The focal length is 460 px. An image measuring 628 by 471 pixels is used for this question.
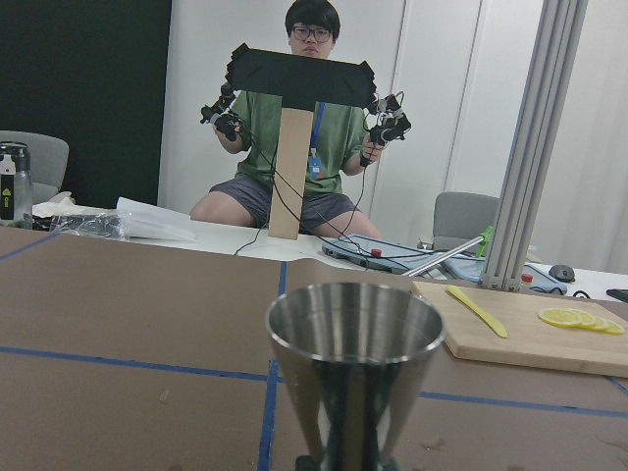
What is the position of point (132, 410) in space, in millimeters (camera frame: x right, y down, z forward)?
(-146, 139, 366)

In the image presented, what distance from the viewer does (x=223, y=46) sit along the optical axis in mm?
2464

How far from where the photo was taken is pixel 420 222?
9.114 feet

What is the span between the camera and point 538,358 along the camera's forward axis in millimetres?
539

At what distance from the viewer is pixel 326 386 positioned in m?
0.173

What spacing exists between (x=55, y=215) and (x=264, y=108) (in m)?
0.927

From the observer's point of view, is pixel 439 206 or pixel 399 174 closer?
pixel 439 206

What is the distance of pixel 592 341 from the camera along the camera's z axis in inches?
23.73

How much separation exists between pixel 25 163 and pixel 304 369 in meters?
0.908

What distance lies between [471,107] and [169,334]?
254.2 centimetres

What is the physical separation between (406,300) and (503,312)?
0.515 metres

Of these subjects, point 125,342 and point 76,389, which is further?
point 125,342

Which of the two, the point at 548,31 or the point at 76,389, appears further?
the point at 548,31

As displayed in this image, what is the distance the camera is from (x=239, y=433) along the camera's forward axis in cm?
35.8

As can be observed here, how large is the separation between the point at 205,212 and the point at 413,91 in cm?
159.2

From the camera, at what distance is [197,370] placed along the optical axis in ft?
1.434

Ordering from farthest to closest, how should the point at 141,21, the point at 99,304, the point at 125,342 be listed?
1. the point at 141,21
2. the point at 99,304
3. the point at 125,342

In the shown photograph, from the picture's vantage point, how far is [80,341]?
0.458 meters

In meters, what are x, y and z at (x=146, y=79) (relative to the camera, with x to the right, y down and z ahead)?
(-0.883, -0.833, 2.401)

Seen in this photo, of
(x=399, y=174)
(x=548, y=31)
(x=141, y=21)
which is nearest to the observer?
(x=548, y=31)

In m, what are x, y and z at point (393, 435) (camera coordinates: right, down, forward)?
(0.032, 0.079, 0.184)

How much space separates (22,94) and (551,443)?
2.760 metres

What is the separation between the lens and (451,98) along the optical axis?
8.604ft
